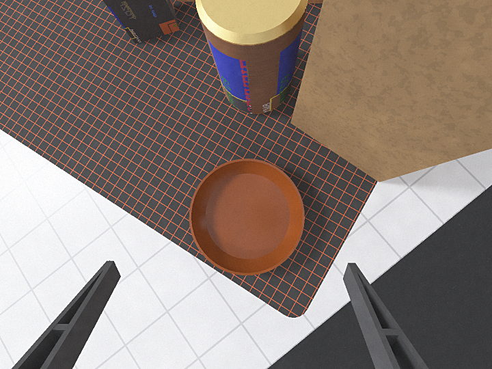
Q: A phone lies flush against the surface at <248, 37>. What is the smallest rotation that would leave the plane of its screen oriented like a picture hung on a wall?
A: about 46 deg
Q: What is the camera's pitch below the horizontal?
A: about 81 deg
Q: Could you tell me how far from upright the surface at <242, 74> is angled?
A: about 0 deg
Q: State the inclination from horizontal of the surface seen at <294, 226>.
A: about 55 deg
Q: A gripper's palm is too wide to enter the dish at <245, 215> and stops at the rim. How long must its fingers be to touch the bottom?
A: about 16 millimeters
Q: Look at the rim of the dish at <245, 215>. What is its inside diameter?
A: about 104 millimeters
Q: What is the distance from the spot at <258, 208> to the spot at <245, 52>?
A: about 139 millimeters
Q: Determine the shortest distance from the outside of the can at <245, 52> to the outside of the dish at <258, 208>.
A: about 52 millimeters
